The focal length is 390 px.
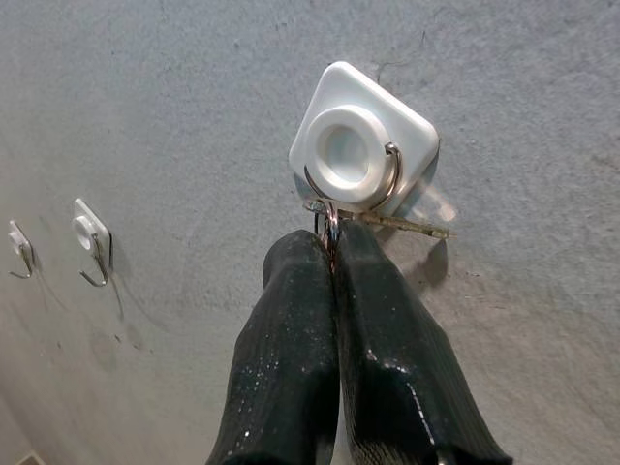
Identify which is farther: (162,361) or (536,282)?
(162,361)

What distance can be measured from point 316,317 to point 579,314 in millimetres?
80

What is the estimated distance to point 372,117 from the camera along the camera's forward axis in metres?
0.11

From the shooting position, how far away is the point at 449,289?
12.4cm

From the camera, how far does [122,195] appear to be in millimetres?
243

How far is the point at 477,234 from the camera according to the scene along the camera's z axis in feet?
0.37

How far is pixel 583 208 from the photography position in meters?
0.09

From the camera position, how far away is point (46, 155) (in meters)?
0.30

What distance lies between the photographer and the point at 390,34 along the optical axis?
107mm

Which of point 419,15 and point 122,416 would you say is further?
point 122,416

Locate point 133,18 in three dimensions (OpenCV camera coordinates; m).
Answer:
(-0.077, -0.094, 0.177)

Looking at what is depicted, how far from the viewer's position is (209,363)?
248mm

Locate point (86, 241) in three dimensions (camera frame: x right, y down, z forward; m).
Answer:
(-0.161, 0.012, 0.290)

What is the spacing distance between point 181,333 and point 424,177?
20.5cm

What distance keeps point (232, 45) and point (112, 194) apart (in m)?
0.15

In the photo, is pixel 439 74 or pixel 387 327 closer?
pixel 387 327

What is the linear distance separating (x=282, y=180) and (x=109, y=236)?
178mm
